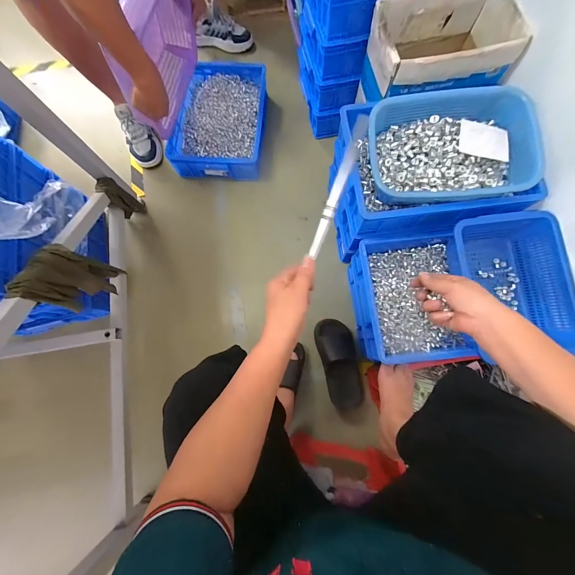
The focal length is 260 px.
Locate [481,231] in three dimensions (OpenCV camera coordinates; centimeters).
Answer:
(47.6, -13.6, 63.9)

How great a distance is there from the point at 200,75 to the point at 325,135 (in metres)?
0.50

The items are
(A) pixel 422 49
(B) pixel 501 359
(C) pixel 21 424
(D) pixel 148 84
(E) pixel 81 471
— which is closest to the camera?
(B) pixel 501 359

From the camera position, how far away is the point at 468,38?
2.385 ft

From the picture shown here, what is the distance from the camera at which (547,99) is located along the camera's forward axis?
61.9 centimetres

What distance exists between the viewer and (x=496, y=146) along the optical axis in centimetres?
60.1

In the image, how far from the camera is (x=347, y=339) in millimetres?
771

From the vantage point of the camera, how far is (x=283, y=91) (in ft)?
3.65

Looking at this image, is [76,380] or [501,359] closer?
[501,359]

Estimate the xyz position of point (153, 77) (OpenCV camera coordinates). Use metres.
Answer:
(-0.322, -0.507, 0.629)

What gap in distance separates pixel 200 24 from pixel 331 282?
1.16 meters

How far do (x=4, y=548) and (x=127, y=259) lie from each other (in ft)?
3.50

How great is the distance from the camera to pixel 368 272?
0.64 m

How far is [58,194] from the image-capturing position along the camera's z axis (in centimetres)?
70.5

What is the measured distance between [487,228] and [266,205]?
2.218ft

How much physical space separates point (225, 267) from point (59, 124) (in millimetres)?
559

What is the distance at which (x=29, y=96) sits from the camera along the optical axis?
0.55 m

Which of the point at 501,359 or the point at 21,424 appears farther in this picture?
the point at 21,424

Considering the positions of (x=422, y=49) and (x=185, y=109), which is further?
(x=185, y=109)

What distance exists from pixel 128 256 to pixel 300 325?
74.5 cm

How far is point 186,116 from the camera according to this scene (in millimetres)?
945

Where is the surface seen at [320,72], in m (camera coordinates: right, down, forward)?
(0.098, -0.640, 0.777)

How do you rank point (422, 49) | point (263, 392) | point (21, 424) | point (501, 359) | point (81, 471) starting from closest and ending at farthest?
point (263, 392) → point (501, 359) → point (422, 49) → point (21, 424) → point (81, 471)
